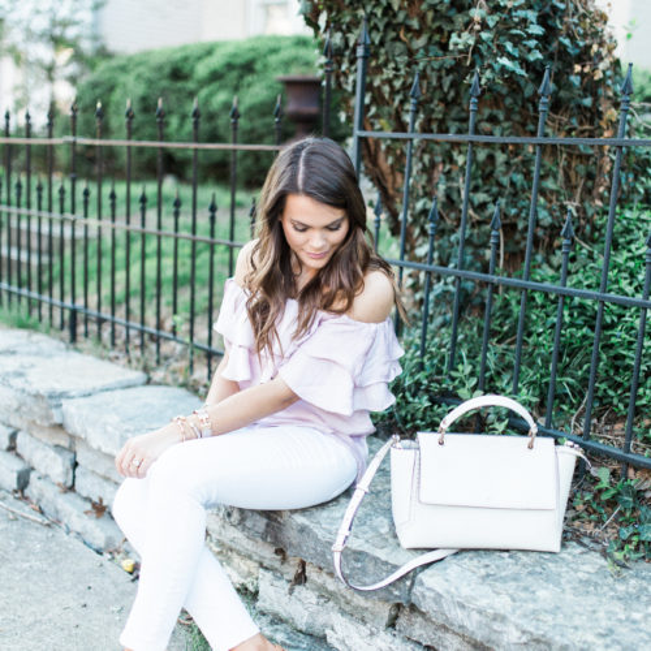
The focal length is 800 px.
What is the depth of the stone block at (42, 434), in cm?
348.0
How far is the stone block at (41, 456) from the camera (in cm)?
347.5
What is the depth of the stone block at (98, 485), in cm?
326.8
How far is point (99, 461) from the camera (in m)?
3.242
